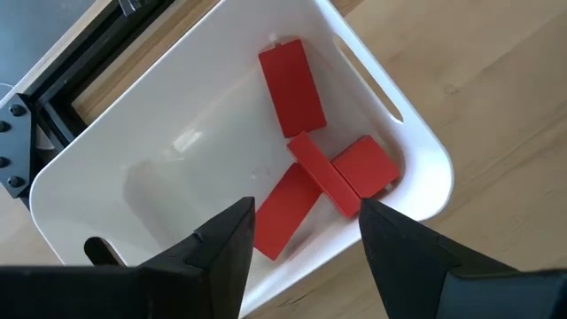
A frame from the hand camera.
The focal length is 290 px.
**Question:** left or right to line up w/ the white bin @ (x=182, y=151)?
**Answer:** left

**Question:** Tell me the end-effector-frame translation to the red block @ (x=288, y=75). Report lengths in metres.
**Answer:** left by 0.008, up by 0.044, forward by 0.107

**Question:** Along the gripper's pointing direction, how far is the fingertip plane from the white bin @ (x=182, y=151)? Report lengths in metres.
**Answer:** 0.120

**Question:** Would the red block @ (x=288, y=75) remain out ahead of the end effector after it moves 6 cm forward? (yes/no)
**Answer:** Yes.

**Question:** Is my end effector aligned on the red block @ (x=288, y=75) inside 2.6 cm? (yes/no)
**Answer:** No.

